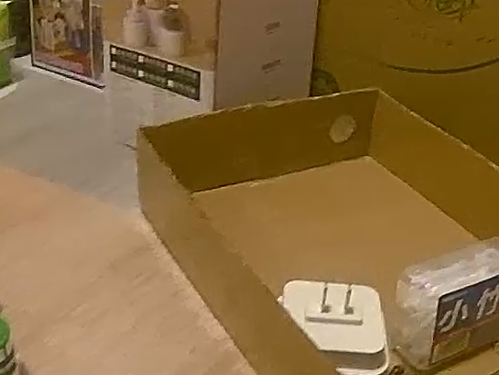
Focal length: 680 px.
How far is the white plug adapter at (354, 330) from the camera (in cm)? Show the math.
True size ≈ 6.8 cm
Edge pixels: (313, 280), (388, 371)
Size in the image = √((388 − 313)² + (371 − 280)²) = 118 px
Distance from the camera = focal length × true size ÷ size in the image = 680 × 6.8 ÷ 118 = 39.2 cm
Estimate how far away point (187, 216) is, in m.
0.399
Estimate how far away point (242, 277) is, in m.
0.349
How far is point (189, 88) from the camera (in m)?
0.506
